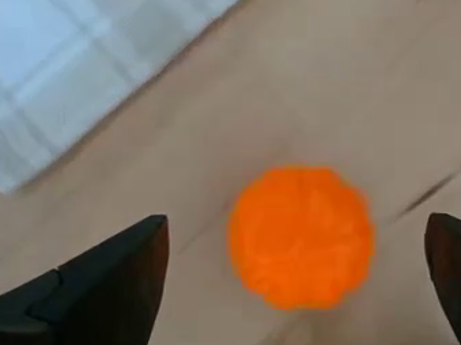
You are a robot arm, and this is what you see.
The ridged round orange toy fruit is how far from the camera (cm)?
13.6
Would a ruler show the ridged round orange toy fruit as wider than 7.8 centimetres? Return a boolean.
False
